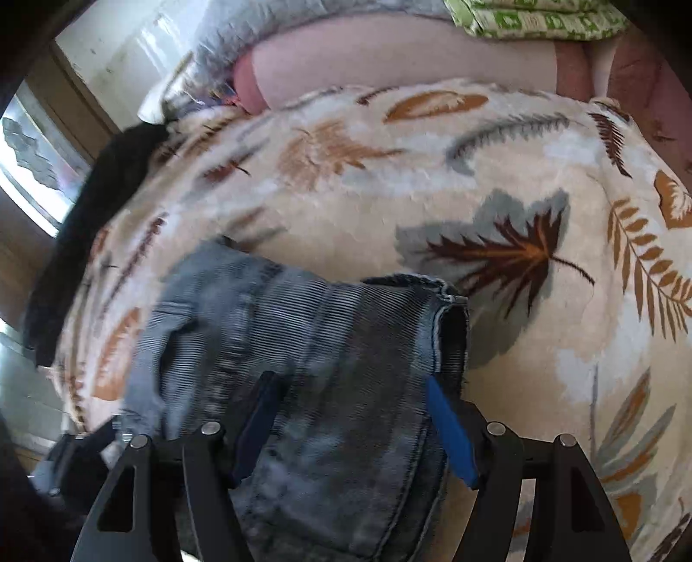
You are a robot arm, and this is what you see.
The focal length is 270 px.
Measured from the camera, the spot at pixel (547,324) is five inches away.
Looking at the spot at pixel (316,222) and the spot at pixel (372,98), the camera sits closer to the spot at pixel (316,222).
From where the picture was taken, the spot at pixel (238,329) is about five inches away.
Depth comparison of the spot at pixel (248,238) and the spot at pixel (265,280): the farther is the spot at pixel (248,238).
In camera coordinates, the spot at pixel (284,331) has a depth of five inches.
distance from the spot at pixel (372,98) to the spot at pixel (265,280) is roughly fifteen inches
